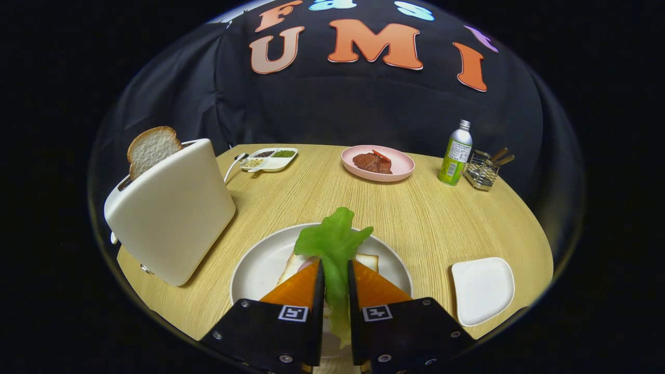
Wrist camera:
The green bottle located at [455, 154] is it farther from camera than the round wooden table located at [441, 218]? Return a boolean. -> true
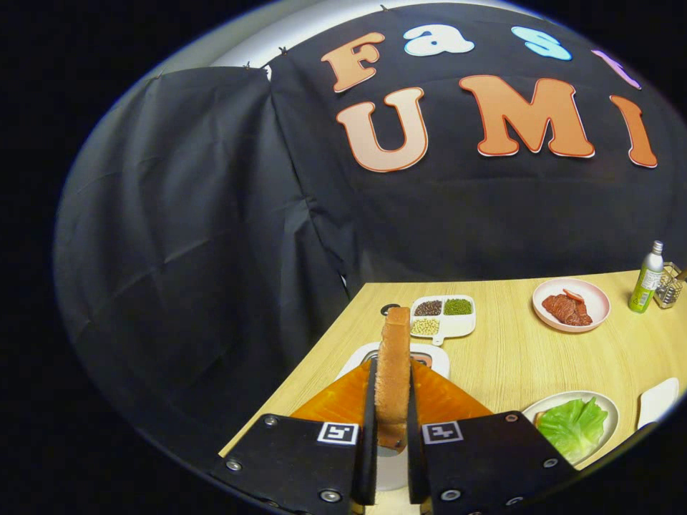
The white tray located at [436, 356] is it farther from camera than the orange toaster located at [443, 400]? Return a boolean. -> true
